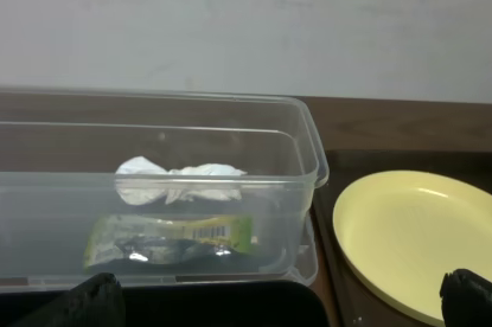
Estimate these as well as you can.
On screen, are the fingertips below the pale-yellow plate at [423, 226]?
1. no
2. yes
2.

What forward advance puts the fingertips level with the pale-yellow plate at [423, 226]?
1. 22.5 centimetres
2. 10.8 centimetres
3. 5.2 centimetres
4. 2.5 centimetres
1.

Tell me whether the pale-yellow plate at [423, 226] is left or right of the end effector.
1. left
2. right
2.

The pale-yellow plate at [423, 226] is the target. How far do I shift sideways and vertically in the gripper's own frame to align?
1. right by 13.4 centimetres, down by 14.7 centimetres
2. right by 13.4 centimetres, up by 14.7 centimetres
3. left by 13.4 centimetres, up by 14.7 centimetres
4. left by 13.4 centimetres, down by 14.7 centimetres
1.

